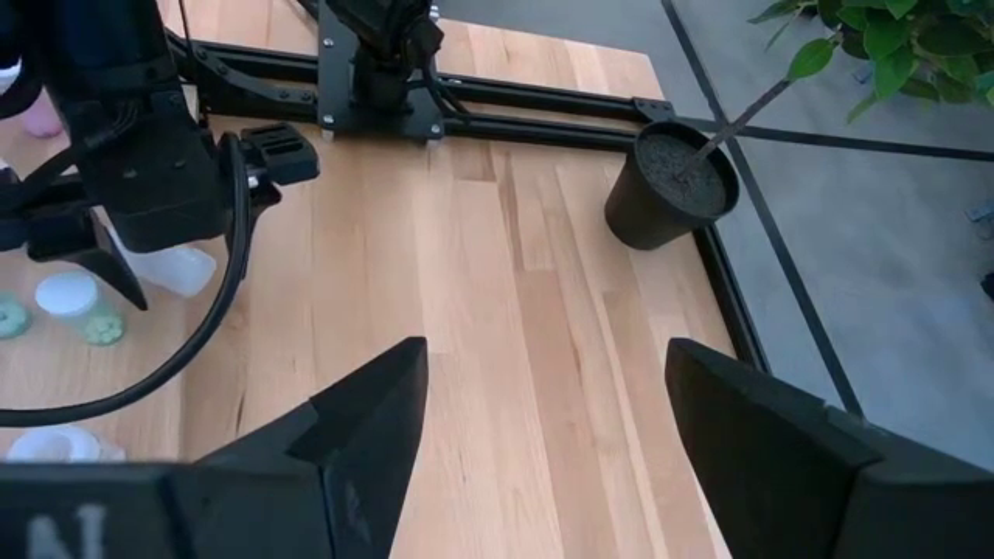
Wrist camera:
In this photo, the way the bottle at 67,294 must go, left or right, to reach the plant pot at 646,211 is right.
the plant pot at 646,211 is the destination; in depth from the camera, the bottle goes farther
